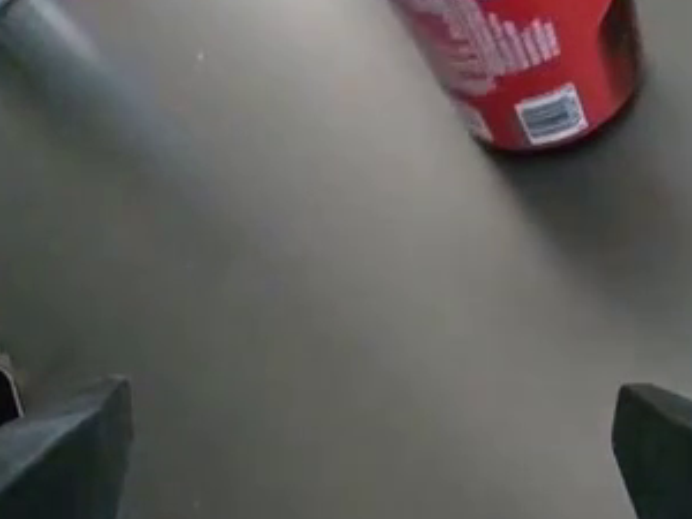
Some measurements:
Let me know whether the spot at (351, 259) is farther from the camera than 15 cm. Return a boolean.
true

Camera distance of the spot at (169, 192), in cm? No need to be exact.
about 34 cm

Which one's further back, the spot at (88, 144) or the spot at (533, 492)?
the spot at (88, 144)

